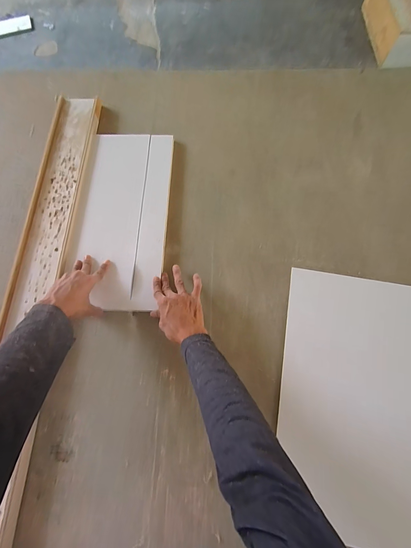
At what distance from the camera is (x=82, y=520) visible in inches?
18.83

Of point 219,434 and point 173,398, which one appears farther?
point 173,398

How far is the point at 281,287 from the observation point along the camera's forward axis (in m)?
0.607

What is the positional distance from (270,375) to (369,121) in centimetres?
73.7

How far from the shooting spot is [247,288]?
0.609 metres

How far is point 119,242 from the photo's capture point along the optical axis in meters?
0.629

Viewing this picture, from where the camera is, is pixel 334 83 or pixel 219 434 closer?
pixel 219 434

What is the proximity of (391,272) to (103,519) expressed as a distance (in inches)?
29.98

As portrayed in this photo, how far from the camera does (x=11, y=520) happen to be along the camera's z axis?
1.488ft

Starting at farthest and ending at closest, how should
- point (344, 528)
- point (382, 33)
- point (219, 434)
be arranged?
point (382, 33)
point (344, 528)
point (219, 434)

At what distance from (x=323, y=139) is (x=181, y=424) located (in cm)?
77.4

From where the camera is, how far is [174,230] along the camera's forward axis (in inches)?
25.74

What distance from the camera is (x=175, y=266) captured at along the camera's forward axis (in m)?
0.607

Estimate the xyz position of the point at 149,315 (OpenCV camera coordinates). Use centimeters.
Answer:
(-12.1, 9.1, 58.2)

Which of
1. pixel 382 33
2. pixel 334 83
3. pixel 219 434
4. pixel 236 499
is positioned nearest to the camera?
pixel 236 499

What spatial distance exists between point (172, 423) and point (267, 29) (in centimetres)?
253.9

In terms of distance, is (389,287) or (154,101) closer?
(389,287)

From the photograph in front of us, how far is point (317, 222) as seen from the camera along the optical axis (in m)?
0.647

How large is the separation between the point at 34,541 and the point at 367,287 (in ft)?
2.615

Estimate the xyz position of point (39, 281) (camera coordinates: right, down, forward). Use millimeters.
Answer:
(-373, 17, 605)

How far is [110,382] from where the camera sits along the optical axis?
55.1 cm

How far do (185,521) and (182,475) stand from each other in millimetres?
68

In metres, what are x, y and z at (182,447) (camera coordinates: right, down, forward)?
(-0.044, 0.330, 0.510)
